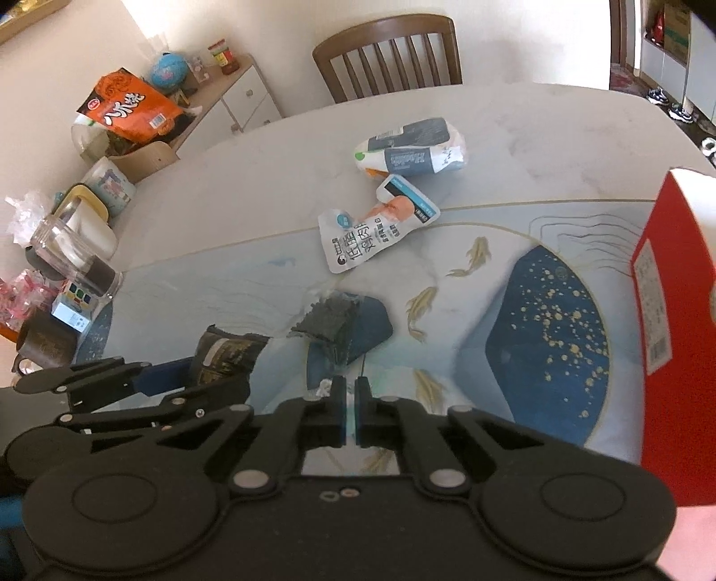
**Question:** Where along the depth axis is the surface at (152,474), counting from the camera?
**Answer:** 5.0 cm

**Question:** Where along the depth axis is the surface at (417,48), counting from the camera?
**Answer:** 78.8 cm

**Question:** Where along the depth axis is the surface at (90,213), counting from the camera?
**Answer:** 44.8 cm

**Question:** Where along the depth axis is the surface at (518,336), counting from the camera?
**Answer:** 21.8 cm

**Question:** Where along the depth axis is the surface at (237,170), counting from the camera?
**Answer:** 47.1 cm

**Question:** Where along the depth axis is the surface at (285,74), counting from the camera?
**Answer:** 94.1 cm

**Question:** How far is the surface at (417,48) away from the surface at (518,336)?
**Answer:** 100.0 cm

